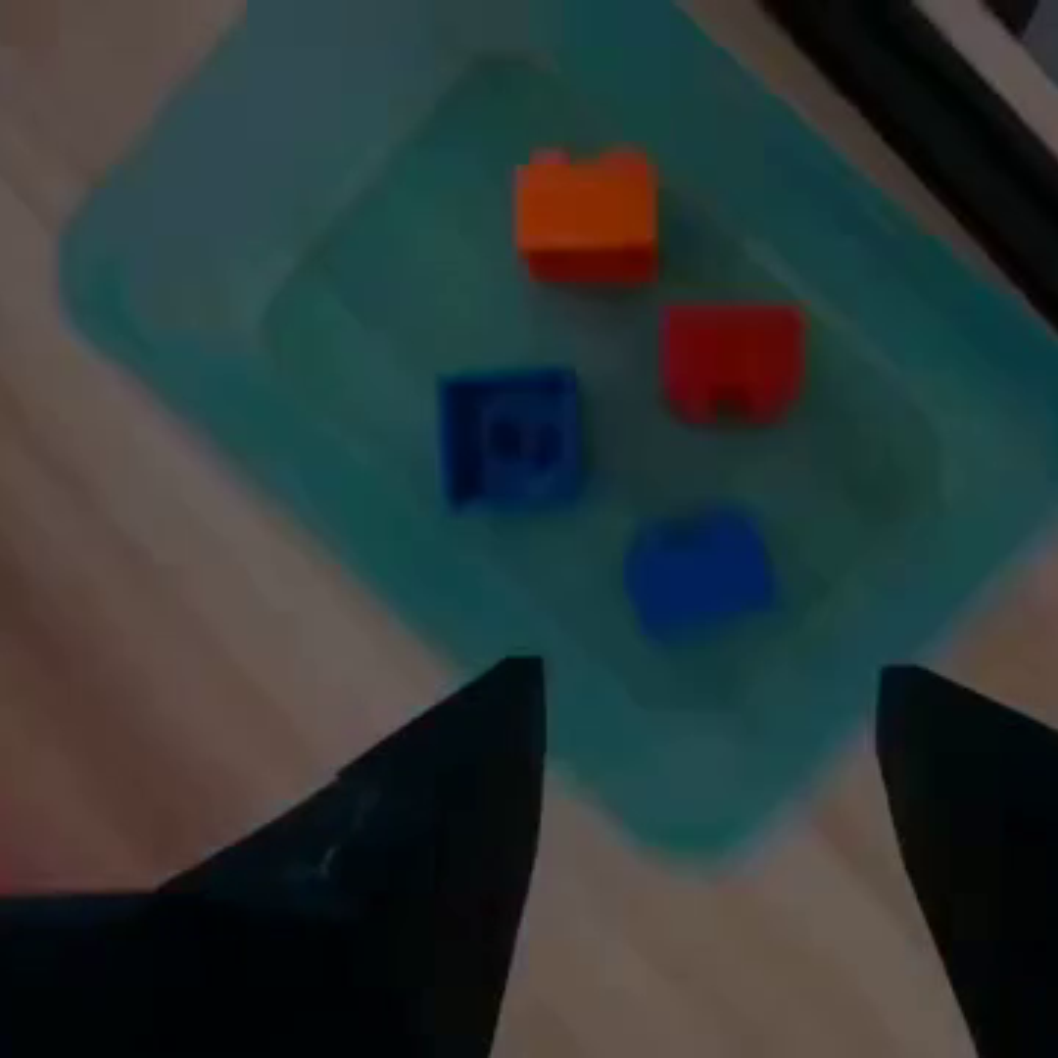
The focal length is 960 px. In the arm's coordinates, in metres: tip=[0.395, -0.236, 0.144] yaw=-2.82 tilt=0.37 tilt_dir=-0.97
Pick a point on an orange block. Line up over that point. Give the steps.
Orange block: pixel (586, 213)
Where the gripper would land: (732, 618)
Offset right in the picture ~ -0.034 m
Offset up in the picture ~ 0.092 m
Picture right, in the arm's axes = (cos(yaw), sin(yaw)) = (cos(-2.82), sin(-2.82)) = (-0.949, -0.316)
Picture up, in the arm's axes = (-sin(yaw), cos(yaw)) = (0.316, -0.949)
Move = offset right * picture right + offset up * picture up = -0.034 * (-0.949, -0.316) + 0.092 * (0.316, -0.949) = (0.061, -0.077) m
Goal = tip + move = (0.395, -0.236) + (0.061, -0.077) = (0.456, -0.313) m
Distance to move = sqrt(0.061**2 + (-0.077)**2) = 0.098 m
Already lined up (within 0.02 m)? 0.098 >= 0.02, so no
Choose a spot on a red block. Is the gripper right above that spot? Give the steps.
Red block: pixel (730, 360)
Where the gripper would land: (732, 618)
Offset right in the picture ~ -0.001 m
Offset up in the picture ~ 0.058 m
Picture right, in the arm's axes = (cos(yaw), sin(yaw)) = (cos(-2.82), sin(-2.82)) = (-0.949, -0.316)
Picture up, in the arm's axes = (-sin(yaw), cos(yaw)) = (0.316, -0.949)
Move = offset right * picture right + offset up * picture up = -0.001 * (-0.949, -0.316) + 0.058 * (0.316, -0.949) = (0.019, -0.055) m
Goal = tip + move = (0.395, -0.236) + (0.019, -0.055) = (0.414, -0.291) m
Distance to move = sqrt(0.019**2 + (-0.055)**2) = 0.058 m
Lined up (within 0.02 m)? 0.058 >= 0.02, so no
